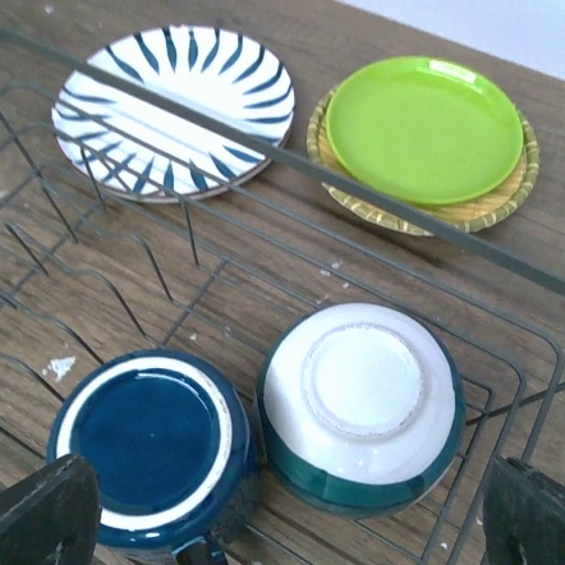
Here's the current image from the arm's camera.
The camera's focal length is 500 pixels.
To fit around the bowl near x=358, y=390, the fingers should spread 10 cm.
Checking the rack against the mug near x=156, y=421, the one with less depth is the mug.
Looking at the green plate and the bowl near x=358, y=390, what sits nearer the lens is the bowl.
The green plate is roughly 15 cm across.
